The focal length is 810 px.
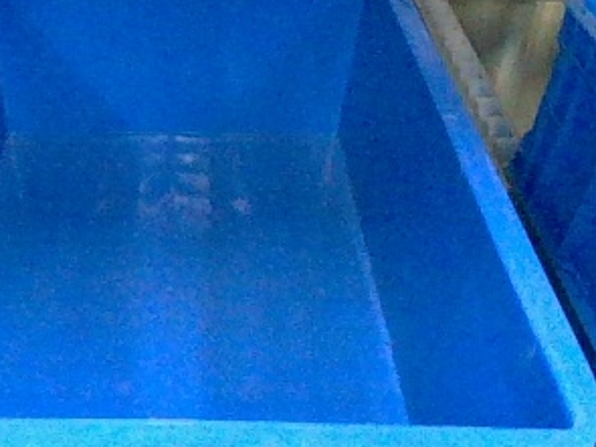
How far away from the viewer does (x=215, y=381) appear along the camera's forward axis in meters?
0.537

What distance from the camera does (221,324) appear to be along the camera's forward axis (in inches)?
22.82

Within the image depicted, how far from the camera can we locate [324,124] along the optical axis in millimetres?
780

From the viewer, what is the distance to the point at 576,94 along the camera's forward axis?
619 mm

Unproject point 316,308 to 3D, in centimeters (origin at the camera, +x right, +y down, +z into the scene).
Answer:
(1.2, 6.3, 60.3)

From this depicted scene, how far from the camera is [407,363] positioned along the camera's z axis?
54.4 cm

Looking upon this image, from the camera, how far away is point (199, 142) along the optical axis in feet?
2.542

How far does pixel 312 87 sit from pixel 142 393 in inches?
13.75

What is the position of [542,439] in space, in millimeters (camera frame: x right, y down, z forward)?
(92, 83, 321)

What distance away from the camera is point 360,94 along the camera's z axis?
27.99 inches

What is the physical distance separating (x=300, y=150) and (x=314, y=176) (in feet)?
0.147

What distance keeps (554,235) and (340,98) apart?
23.6 cm

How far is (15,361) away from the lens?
53.0 cm

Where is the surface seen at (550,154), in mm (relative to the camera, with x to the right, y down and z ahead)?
(187, -51, 643)

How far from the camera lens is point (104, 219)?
663 mm

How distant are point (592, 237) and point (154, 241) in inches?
12.65
